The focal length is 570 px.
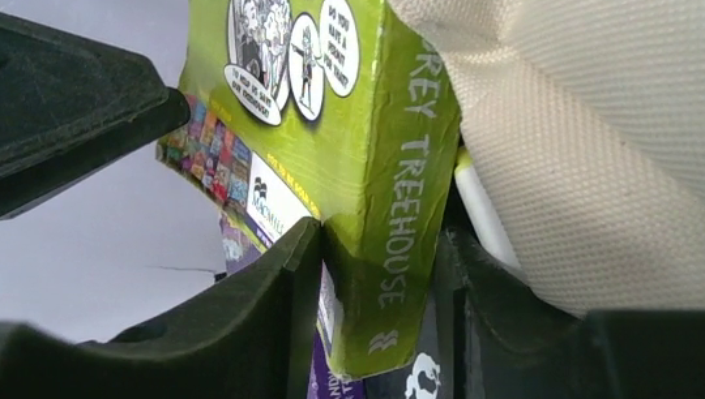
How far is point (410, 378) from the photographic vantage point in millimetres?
186

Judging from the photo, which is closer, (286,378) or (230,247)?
(286,378)

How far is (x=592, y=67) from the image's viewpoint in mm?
66

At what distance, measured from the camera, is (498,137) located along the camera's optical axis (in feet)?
0.276

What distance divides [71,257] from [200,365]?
0.462 metres

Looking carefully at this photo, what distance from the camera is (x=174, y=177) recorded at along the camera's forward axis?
0.453 metres

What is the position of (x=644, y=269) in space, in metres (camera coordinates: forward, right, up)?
(0.067, 0.036, -0.009)

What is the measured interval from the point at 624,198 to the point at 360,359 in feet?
0.310

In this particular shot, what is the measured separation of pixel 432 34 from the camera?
0.302 feet

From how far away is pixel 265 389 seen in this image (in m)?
0.078

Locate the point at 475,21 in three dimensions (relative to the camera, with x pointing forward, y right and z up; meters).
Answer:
(0.084, 0.019, 0.027)

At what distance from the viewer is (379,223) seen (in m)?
0.126

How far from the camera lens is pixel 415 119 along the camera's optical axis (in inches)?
4.49

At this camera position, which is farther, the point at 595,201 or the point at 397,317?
the point at 397,317

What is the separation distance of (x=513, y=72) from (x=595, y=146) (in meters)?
0.019

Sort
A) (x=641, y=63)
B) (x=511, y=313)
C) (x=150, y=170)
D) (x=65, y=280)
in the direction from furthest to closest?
(x=65, y=280), (x=150, y=170), (x=511, y=313), (x=641, y=63)

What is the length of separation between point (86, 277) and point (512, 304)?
1.518ft

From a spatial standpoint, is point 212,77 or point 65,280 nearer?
point 212,77

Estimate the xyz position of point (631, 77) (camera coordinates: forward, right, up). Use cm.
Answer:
(6.0, 3.2, 1.4)

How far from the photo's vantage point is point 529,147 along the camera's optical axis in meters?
0.079

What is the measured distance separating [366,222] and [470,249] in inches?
0.98

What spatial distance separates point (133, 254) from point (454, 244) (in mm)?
417

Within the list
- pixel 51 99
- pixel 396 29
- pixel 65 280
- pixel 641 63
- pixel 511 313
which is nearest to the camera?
pixel 641 63
